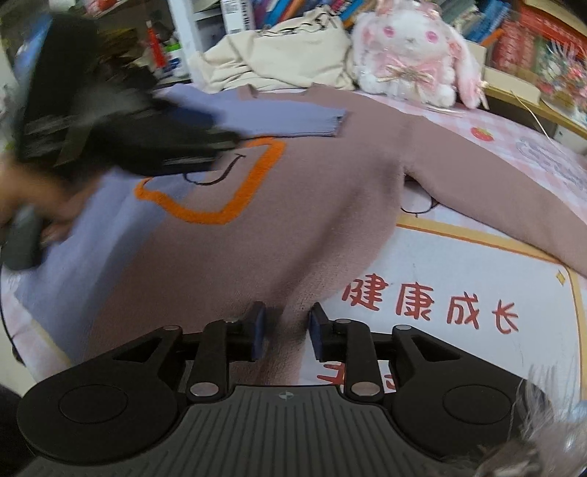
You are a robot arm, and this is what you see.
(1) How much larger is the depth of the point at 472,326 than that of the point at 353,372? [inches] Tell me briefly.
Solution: About 3.2 inches further away.
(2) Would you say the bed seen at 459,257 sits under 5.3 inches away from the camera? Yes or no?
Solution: No.
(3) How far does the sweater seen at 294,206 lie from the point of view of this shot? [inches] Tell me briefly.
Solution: Maybe 8.7 inches.
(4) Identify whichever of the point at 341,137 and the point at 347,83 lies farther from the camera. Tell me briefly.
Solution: My answer is the point at 347,83.
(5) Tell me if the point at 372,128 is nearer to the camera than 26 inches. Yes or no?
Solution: Yes.
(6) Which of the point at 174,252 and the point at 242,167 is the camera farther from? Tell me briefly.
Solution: The point at 242,167 is the more distant one.
